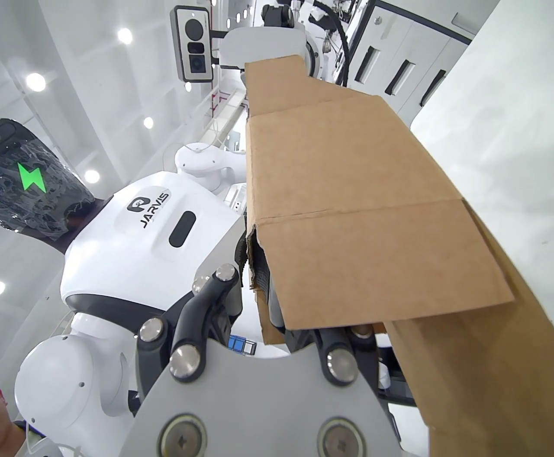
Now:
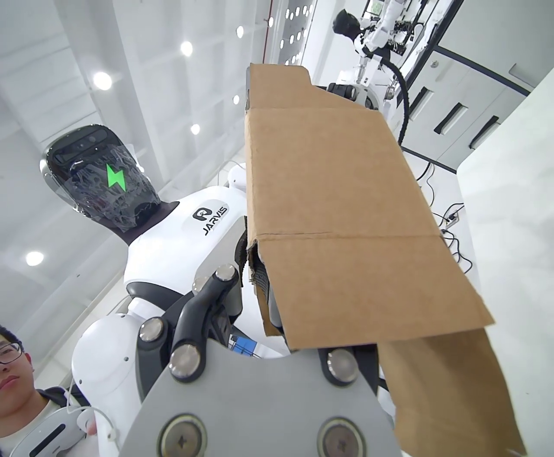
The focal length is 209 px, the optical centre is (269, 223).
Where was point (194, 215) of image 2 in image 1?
[129, 207]
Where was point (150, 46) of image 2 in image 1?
[83, 38]
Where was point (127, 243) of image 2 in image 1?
[62, 252]
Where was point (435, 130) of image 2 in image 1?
[386, 91]
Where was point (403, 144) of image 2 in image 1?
hidden
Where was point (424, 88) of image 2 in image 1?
[370, 47]
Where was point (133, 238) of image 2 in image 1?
[66, 245]
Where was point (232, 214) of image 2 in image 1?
[175, 199]
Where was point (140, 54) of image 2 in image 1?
[73, 48]
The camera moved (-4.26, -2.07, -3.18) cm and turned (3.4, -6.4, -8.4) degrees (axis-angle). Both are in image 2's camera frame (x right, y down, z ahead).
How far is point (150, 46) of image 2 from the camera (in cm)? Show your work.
In image 1: (83, 38)
Lens distortion: too large to triangulate
Depth by eye ~ 340.1 cm
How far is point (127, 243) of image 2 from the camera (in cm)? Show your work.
In image 1: (62, 252)
Lens distortion: too large to triangulate
Depth by eye ~ 46.8 cm
